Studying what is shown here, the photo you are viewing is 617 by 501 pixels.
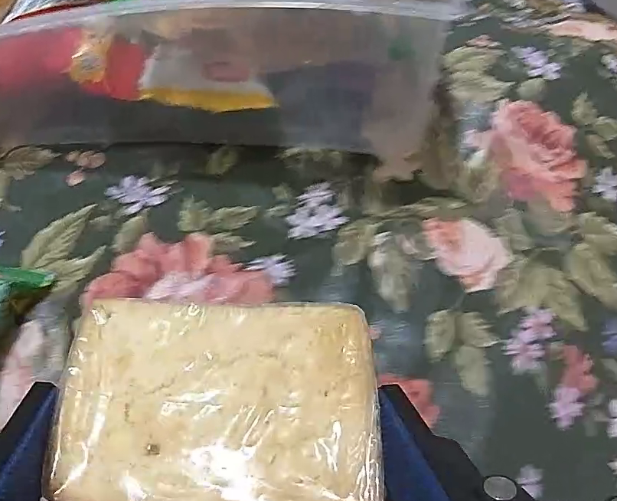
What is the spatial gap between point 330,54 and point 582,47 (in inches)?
6.98

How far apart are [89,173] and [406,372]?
15.3 centimetres

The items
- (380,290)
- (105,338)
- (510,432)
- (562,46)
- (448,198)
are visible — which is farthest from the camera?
(562,46)

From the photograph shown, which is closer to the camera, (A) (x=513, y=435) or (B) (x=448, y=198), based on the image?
(A) (x=513, y=435)

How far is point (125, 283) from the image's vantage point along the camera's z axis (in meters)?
0.153

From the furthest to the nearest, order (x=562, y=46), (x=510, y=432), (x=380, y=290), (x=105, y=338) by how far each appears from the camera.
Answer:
1. (x=562, y=46)
2. (x=380, y=290)
3. (x=510, y=432)
4. (x=105, y=338)

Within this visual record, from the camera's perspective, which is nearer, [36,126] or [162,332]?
[162,332]

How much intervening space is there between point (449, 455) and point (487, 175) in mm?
139

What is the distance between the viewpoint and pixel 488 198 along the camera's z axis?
188 millimetres

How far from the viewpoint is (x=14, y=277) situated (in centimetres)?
13.8

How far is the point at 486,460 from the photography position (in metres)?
0.122

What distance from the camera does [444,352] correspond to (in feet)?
0.467

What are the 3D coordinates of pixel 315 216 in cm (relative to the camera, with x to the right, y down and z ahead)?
(0.3, -1.3, 17.9)

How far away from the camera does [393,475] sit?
0.092 m

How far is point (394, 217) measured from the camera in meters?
0.180

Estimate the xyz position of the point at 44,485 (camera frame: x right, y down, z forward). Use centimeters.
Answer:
(-5.6, 5.2, 8.3)

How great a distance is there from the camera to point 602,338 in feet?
0.472

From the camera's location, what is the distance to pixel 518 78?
207 mm

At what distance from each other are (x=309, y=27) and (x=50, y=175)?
13.3 cm

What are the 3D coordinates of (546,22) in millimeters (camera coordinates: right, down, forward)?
(175, -157, 275)

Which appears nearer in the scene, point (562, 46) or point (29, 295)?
point (29, 295)

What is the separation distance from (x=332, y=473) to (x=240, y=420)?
23 mm

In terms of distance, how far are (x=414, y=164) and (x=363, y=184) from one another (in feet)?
0.087
